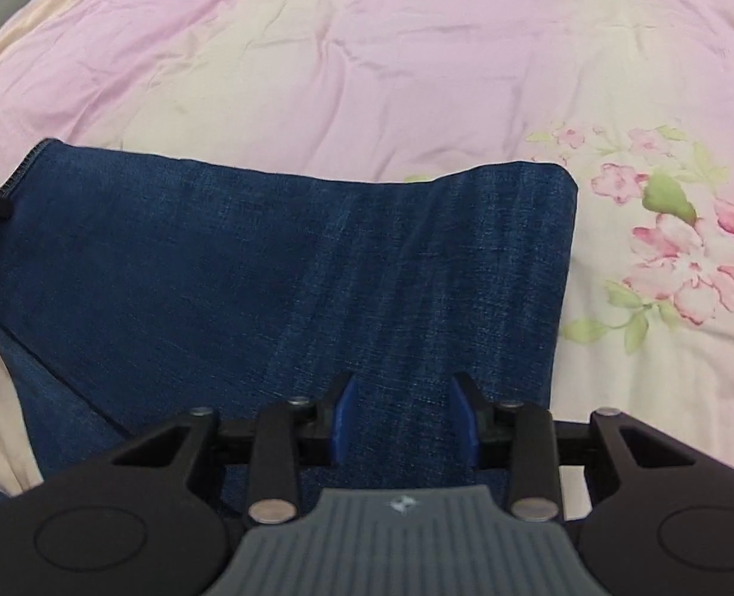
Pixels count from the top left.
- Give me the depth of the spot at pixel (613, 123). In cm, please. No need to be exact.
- That's 26 cm.
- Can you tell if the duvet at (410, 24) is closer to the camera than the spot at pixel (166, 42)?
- yes
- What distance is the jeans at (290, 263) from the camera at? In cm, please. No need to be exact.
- It's about 26 cm away.
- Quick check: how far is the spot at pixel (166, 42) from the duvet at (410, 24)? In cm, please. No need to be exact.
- 35 cm or so.
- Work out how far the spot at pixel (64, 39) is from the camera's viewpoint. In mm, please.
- 505 mm.
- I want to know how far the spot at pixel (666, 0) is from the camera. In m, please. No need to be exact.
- That's 0.33 m.
